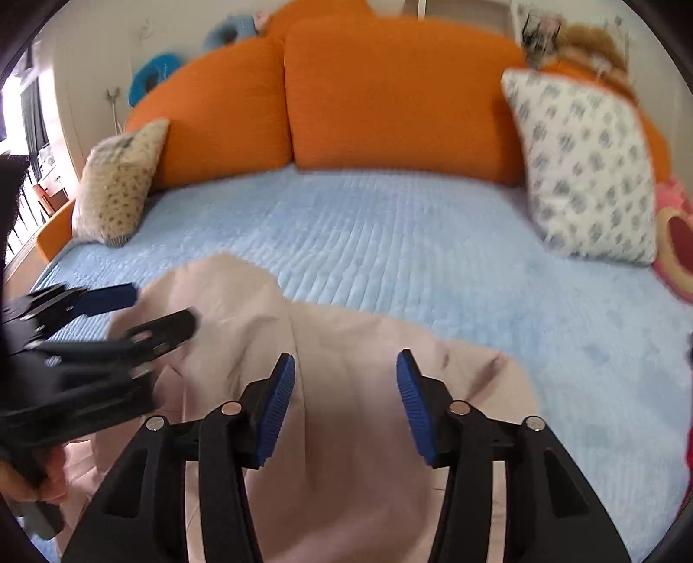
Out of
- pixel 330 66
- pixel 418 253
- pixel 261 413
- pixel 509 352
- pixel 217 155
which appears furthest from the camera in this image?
pixel 217 155

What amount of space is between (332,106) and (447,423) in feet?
2.155

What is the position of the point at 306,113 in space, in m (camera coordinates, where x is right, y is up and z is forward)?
(-0.100, 0.424, 0.552)

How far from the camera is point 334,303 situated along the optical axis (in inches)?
13.24

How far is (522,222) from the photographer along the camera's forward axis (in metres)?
0.468

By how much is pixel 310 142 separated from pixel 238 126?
0.683 feet

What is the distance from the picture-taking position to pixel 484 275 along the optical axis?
360mm

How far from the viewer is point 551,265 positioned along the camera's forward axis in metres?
0.373

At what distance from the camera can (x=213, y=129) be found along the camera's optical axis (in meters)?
0.574

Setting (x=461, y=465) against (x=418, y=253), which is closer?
(x=461, y=465)

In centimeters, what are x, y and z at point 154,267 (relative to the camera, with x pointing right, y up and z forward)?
(-37.2, 3.7, 42.1)

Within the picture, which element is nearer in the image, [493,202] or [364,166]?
[493,202]

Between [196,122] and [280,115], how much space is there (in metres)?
0.248

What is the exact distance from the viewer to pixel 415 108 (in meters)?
0.493

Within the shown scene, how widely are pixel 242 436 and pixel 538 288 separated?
1.395 feet

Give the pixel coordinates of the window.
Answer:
(17, 117)

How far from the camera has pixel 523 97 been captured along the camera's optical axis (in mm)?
350

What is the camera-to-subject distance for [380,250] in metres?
0.410
